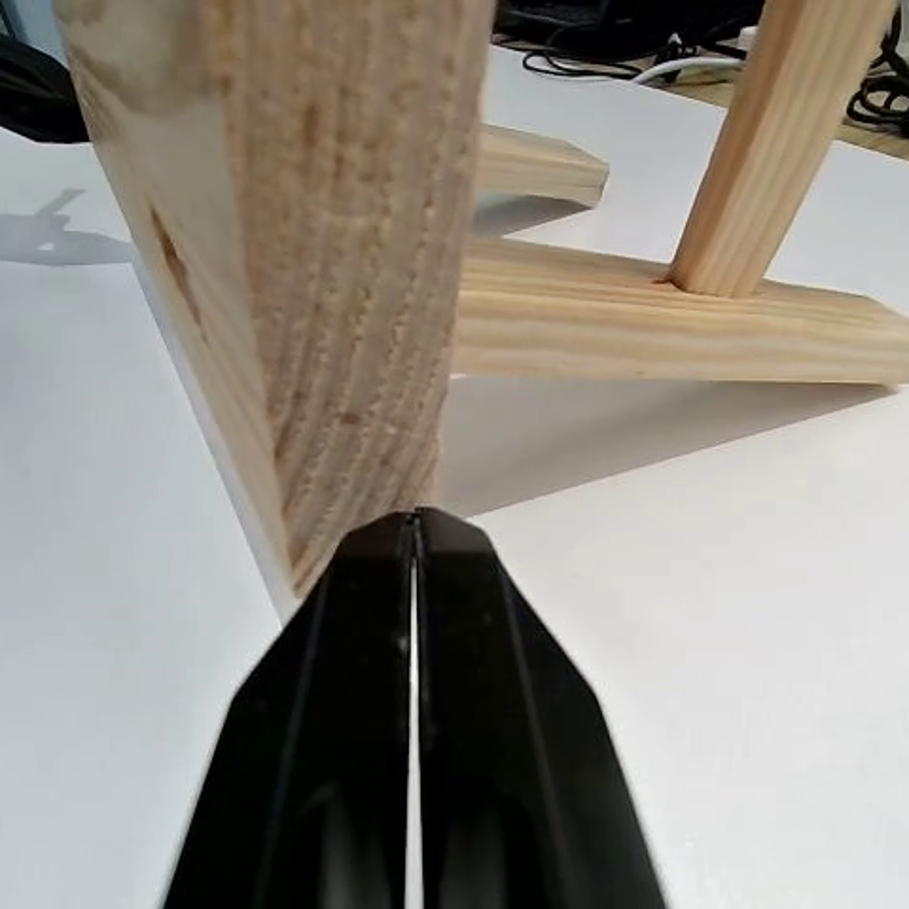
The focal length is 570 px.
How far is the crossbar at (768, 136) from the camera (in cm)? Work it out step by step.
True size ≈ 2.6 cm
Endpoints: (725, 118), (822, 160)
Size in the image = √((822 − 725)² + (160 − 118)²) = 106 px
Distance = focal length × true size ÷ size in the image = 570 × 2.6 ÷ 106 = 14.0 cm
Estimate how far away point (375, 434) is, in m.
0.102
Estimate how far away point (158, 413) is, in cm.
20.7
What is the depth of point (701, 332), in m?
0.155
